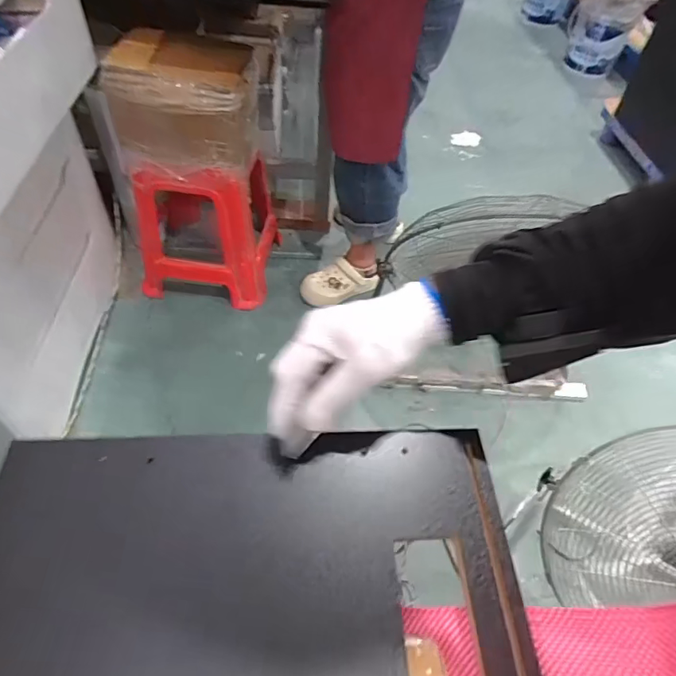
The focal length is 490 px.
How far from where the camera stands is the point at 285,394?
0.36 meters

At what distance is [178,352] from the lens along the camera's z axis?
1.30m

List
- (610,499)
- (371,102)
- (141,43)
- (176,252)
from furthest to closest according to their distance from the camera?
(176,252)
(371,102)
(141,43)
(610,499)

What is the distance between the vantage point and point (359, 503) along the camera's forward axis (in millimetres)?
363

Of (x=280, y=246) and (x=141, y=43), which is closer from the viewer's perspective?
(x=141, y=43)

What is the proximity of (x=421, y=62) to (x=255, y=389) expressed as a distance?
851 millimetres

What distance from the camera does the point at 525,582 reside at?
3.492 ft

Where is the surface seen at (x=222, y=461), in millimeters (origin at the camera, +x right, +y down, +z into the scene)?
(-88, 95, 375)

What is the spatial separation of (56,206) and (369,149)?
0.94 m

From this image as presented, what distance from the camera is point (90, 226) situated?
120.9 cm

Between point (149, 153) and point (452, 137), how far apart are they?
1501mm

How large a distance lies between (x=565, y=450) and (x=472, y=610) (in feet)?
3.14

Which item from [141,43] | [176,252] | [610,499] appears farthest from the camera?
[176,252]

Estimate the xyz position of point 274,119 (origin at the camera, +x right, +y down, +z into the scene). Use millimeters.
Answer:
(-246, -849, 1908)

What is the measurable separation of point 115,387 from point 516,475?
0.99 meters

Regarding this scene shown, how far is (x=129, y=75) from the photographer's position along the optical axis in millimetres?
970

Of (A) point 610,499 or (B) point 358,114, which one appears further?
(B) point 358,114

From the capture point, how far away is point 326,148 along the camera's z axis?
5.169 feet

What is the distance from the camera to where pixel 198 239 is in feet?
5.17

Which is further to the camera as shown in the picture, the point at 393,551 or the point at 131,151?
the point at 131,151

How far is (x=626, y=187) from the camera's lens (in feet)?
7.08

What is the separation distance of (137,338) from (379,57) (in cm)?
91.9

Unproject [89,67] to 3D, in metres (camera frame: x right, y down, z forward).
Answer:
(-0.484, -0.526, 0.956)
